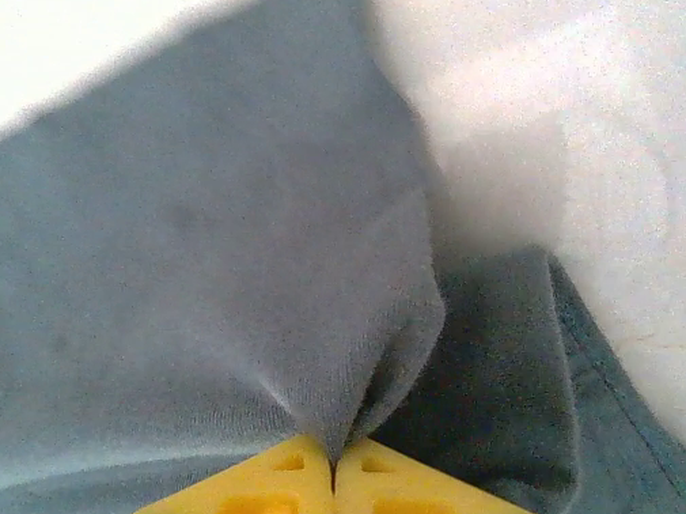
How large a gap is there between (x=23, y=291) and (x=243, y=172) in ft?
0.305

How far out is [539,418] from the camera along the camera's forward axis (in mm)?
124

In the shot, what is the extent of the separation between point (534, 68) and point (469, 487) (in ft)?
0.325

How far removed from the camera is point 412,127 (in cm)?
13.5

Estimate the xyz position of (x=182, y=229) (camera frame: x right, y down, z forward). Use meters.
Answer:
(-0.046, -0.008, 0.154)

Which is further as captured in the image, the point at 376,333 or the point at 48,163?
the point at 48,163

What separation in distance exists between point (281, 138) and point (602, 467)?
117 mm

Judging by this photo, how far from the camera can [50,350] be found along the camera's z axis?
17.1 cm

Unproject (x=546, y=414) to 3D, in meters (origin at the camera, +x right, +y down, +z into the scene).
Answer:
(0.047, 0.037, 0.124)

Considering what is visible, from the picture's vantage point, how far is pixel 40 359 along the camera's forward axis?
172 millimetres

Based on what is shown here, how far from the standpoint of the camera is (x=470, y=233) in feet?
0.455

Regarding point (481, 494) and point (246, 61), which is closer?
point (481, 494)

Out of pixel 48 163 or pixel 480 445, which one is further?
pixel 48 163

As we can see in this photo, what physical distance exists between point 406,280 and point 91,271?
10.6cm

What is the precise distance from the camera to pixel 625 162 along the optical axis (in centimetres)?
12.7

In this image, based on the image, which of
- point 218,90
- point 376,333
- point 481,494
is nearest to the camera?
point 481,494

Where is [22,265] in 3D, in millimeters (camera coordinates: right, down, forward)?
(-108, 3, 176)

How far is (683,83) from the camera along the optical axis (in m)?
0.122

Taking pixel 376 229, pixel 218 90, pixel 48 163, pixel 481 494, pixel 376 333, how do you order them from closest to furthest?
pixel 481 494
pixel 376 333
pixel 376 229
pixel 218 90
pixel 48 163

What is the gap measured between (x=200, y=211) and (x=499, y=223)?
0.268 feet

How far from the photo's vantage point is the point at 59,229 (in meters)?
0.170

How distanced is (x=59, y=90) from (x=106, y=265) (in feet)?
0.186

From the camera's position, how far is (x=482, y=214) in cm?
13.7
